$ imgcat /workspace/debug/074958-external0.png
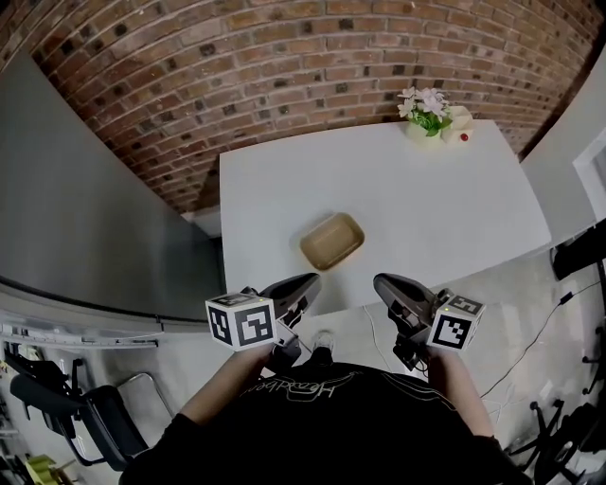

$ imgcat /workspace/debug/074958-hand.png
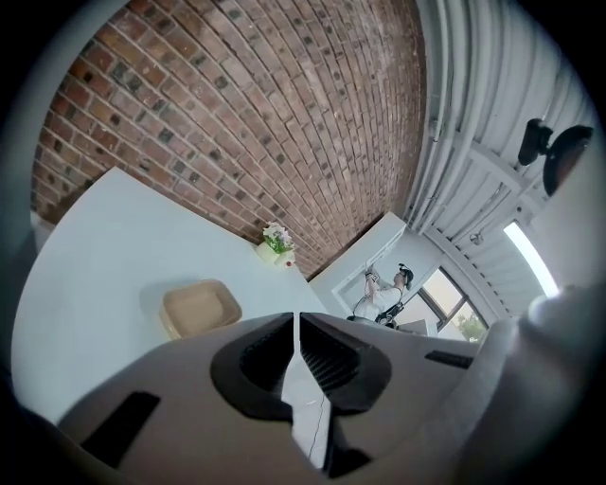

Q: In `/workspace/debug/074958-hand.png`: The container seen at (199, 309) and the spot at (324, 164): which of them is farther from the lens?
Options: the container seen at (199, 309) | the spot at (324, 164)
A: the spot at (324, 164)
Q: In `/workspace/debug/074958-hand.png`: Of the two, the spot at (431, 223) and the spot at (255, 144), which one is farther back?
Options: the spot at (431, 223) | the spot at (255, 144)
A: the spot at (431, 223)
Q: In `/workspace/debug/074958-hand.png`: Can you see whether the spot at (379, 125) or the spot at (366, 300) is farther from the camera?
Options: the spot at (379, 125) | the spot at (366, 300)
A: the spot at (366, 300)
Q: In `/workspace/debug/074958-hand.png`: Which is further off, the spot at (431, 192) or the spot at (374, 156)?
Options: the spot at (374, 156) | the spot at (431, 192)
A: the spot at (431, 192)
